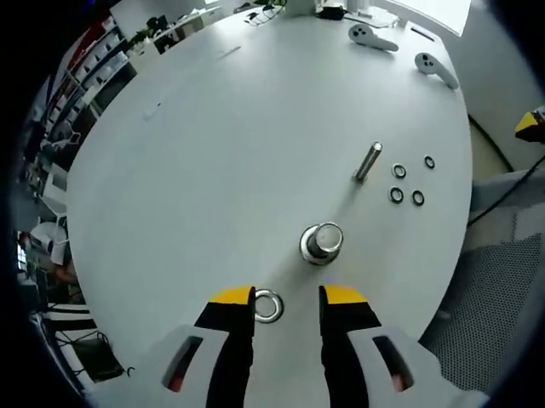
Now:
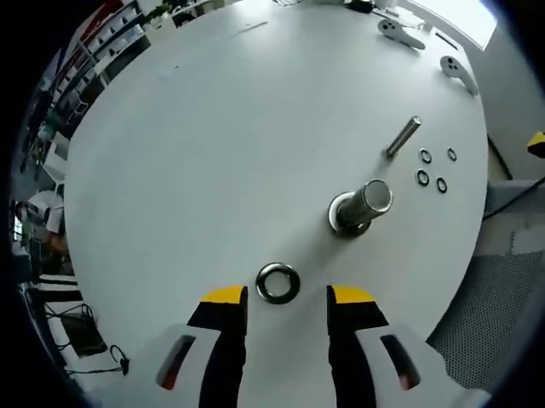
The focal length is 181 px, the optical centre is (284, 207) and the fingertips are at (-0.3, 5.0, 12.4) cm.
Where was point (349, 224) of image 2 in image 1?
[319, 255]
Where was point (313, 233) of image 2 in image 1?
[292, 261]
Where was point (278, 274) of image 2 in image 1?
[264, 298]
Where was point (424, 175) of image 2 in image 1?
[398, 192]
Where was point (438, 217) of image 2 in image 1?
[416, 230]
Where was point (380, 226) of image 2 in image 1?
[354, 247]
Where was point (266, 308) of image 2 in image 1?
[258, 326]
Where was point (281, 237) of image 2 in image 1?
[264, 267]
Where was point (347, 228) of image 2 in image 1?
[318, 257]
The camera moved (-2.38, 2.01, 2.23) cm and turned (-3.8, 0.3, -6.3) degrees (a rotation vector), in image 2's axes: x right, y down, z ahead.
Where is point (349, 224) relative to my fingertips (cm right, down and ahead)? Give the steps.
Same point in image 1: (319, 255)
Lens distortion: small
Corrected for the turn = (319, 255) rotated by (3.8, -0.3, 6.3) degrees = (313, 246)
Parallax in x = 313 - 349 = -36 px
Pixels from centre = 313 - 284 = 29 px
Depth = (focal length × move right - pixels from centre × move ahead) / parallax = (181 × (-2.38) - 29 × 2.23) / (-36) = (-430.78 - 64.67) / (-36) = -495.45 / (-36) = 13.8 cm
Right of the camera ≈ 5.2 cm
Down from the camera ≈ 1.4 cm
Offset = (right, down, depth) - fingertips = (5.2, 1.4, 13.8) - (-0.3, 5.0, 12.4) = (5.5, -3.6, 1.4) cm
Is that point where the fingertips would close? no
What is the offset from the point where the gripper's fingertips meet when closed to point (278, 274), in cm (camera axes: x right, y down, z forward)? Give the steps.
Same point in image 1: (264, 298)
Lens distortion: too large to triangulate
Estimated depth ≈ 14.3 cm
Right of the camera ≈ -0.5 cm
Down from the camera ≈ 5.5 cm
Offset = (right, down, depth) - fingertips = (-0.5, 5.5, 14.3) - (-0.3, 5.0, 12.4) = (-0.2, 0.5, 1.9) cm
Is that point where the fingertips would close? no
